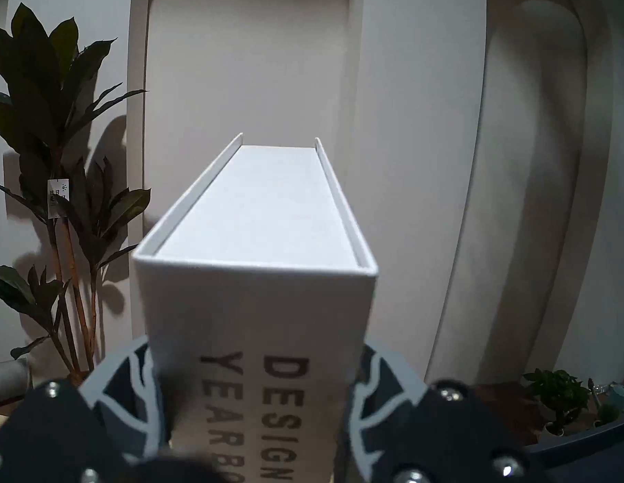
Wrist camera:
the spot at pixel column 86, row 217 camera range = 1015 mm.
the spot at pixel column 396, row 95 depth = 1192 mm.
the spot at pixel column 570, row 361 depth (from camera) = 1715 mm.
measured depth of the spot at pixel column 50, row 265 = 1107 mm.
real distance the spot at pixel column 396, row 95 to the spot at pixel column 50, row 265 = 1448 mm.
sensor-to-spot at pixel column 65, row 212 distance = 925 mm.
